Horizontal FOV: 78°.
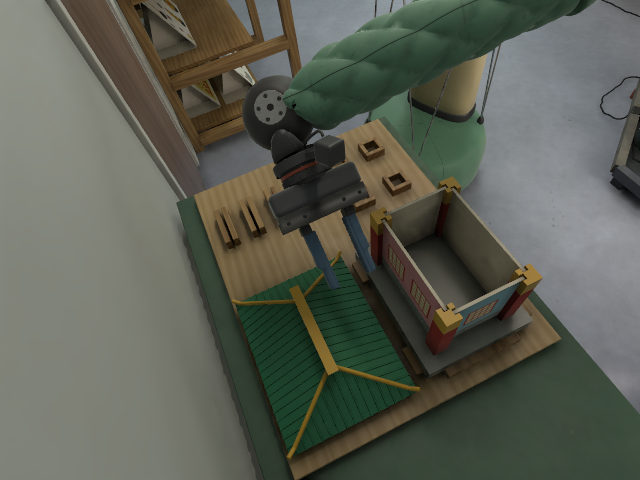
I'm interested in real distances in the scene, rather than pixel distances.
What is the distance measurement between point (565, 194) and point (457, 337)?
55.53 inches

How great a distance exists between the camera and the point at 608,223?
1557 millimetres

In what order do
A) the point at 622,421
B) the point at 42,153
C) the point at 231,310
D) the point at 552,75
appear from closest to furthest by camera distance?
the point at 42,153 → the point at 622,421 → the point at 231,310 → the point at 552,75

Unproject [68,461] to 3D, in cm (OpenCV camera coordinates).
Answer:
(-13.7, 12.0, 21.5)

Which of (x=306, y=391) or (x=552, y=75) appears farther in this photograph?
(x=552, y=75)

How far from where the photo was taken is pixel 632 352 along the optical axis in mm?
1299

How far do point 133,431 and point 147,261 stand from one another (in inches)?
10.05

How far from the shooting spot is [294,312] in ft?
1.868

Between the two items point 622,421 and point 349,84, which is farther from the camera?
point 622,421

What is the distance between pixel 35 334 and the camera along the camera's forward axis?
0.234 m

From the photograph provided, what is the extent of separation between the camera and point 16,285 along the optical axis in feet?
0.776

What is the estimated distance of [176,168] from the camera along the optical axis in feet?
3.896

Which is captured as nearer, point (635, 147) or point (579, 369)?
point (579, 369)

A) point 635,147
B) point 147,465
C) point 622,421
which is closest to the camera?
point 147,465

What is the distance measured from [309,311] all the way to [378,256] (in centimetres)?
14.5

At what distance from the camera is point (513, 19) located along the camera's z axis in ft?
1.341

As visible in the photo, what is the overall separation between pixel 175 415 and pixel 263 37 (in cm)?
248.7

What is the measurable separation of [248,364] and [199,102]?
1807 millimetres

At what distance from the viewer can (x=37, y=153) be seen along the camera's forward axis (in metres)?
0.339

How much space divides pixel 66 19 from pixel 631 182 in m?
1.855

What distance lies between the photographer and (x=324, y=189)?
46.1cm

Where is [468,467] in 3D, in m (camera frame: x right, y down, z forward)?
(0.192, 0.294, 0.510)

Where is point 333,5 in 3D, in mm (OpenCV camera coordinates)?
(90, -1568, 2645)
